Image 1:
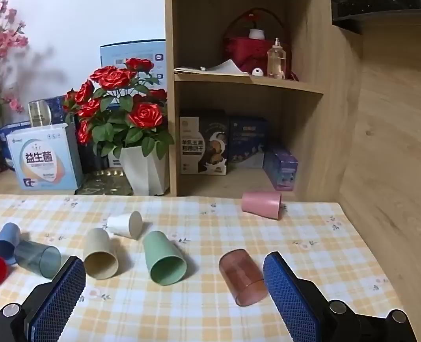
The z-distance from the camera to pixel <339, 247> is 0.547 metres.
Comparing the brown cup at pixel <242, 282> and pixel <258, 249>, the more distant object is pixel <258, 249>.
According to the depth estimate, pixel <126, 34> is 0.823 metres from the camera.
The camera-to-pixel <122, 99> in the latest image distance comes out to 0.531 metres.
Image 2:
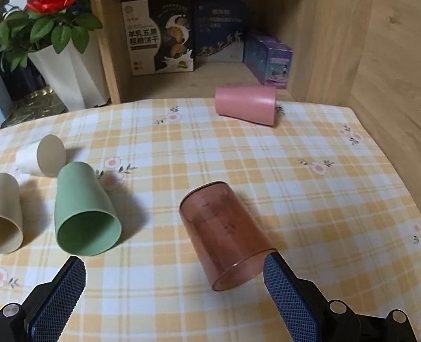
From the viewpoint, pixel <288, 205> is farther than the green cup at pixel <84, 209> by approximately 0.109 metres.
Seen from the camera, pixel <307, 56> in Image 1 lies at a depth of 0.673 metres.
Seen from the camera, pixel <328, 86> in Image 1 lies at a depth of 0.599 metres.
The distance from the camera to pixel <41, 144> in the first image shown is 0.690 metres.
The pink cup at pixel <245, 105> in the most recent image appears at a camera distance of 0.408 metres.
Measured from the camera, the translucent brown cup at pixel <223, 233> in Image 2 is 0.206 metres away.
